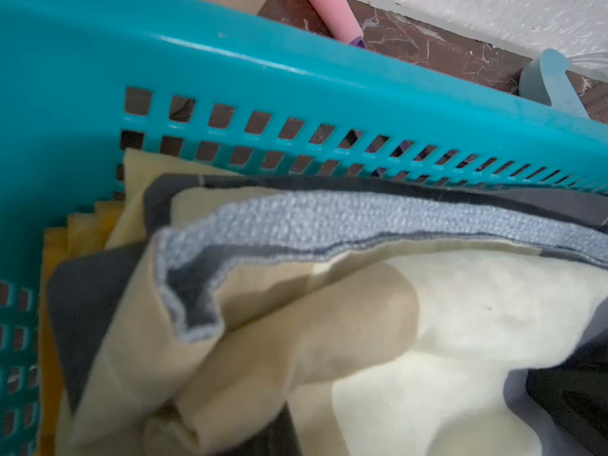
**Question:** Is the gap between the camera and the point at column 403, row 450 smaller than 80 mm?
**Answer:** no

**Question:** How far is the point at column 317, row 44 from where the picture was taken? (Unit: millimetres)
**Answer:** 95

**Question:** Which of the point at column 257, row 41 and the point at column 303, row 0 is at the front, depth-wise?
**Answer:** point at column 257, row 41

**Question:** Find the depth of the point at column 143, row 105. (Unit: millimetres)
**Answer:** 88

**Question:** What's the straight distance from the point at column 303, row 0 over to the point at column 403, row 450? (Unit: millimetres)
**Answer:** 256

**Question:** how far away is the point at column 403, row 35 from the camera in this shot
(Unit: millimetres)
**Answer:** 304

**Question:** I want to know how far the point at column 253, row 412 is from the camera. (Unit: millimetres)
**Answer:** 70

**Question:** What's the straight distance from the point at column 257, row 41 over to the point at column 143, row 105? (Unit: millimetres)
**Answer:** 33

